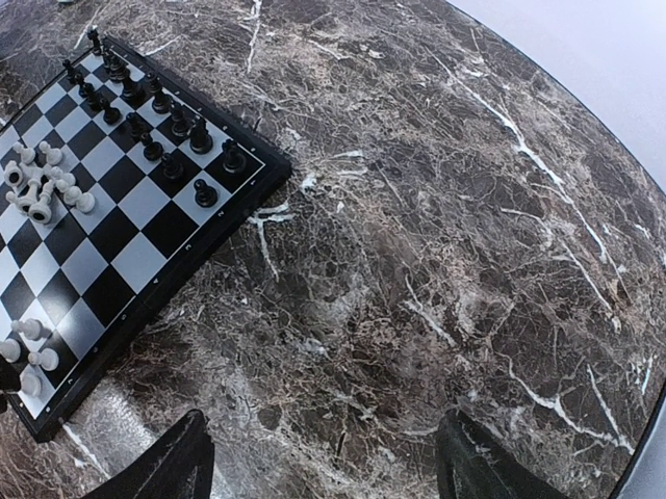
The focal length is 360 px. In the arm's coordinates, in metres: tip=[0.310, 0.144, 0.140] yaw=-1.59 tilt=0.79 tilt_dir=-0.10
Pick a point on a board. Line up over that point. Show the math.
Board: pixel (94, 274)
Spot straight below the gripper: (308, 398)
Offset right in the picture ≈ -0.152 m
Offset up in the picture ≈ 0.074 m
Picture right, in the arm's axes = (cos(yaw), sin(yaw)) = (cos(-1.59), sin(-1.59)) = (-0.019, -1.000)
Picture up, in the arm's axes = (-sin(yaw), cos(yaw)) = (1.000, -0.019)
Move = offset right * picture right + offset up * picture up = -0.152 * (-0.019, -1.000) + 0.074 * (1.000, -0.019) = (0.077, 0.151) m
Target = tip + move = (0.310, 0.144) + (0.077, 0.151) = (0.387, 0.295) m
Distance to move = sqrt(0.077^2 + 0.151^2) = 0.169 m
Lined up to begin with (within 0.02 m)? 0.169 >= 0.02, so no
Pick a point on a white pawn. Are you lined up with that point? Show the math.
White pawn: pixel (54, 155)
Spot straight below the gripper: (308, 398)
Offset right in the picture ≈ -0.218 m
Offset up in the picture ≈ 0.172 m
Picture right, in the arm's axes = (cos(yaw), sin(yaw)) = (cos(-1.59), sin(-1.59)) = (-0.019, -1.000)
Picture up, in the arm's axes = (-sin(yaw), cos(yaw)) = (1.000, -0.019)
Move = offset right * picture right + offset up * picture up = -0.218 * (-0.019, -1.000) + 0.172 * (1.000, -0.019) = (0.176, 0.215) m
Target = tip + move = (0.310, 0.144) + (0.176, 0.215) = (0.486, 0.359) m
Distance to move = sqrt(0.176^2 + 0.215^2) = 0.278 m
Lined up (within 0.02 m)? 0.278 >= 0.02, so no
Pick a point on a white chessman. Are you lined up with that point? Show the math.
White chessman: pixel (40, 213)
Spot straight below the gripper: (308, 398)
Offset right in the picture ≈ -0.214 m
Offset up in the picture ≈ 0.118 m
Picture right, in the arm's axes = (cos(yaw), sin(yaw)) = (cos(-1.59), sin(-1.59)) = (-0.019, -1.000)
Picture up, in the arm's axes = (-sin(yaw), cos(yaw)) = (1.000, -0.019)
Move = offset right * picture right + offset up * picture up = -0.214 * (-0.019, -1.000) + 0.118 * (1.000, -0.019) = (0.122, 0.212) m
Target = tip + move = (0.310, 0.144) + (0.122, 0.212) = (0.432, 0.356) m
Distance to move = sqrt(0.122^2 + 0.212^2) = 0.245 m
Lined up (within 0.02 m)? 0.245 >= 0.02, so no
